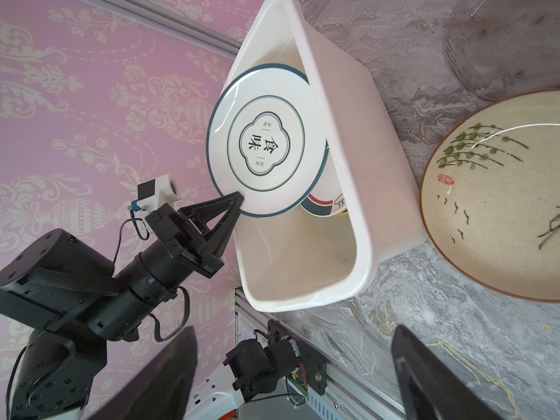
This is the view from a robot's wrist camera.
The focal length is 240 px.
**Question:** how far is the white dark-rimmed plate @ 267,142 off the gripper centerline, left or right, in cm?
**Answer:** left 3.0 centimeters

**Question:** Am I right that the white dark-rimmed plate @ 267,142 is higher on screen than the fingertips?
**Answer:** yes

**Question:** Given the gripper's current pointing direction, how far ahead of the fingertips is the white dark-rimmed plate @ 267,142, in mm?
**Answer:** around 251 millimeters

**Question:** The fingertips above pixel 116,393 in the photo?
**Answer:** yes

